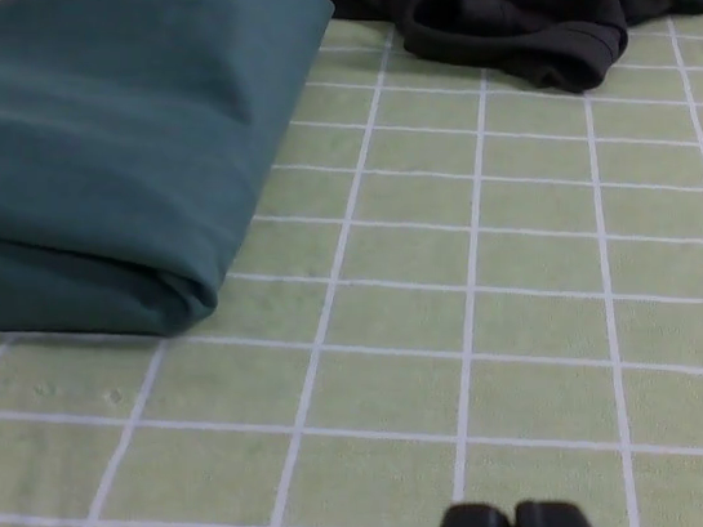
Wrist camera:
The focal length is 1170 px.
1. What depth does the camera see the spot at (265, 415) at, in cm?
36.1 centimeters
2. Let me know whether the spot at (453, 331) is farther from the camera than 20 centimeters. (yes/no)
yes
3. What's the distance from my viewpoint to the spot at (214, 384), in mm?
375 millimeters
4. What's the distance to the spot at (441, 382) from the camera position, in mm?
371 millimeters
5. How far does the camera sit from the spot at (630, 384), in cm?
36.6 centimeters
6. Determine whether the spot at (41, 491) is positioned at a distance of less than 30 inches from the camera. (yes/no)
yes
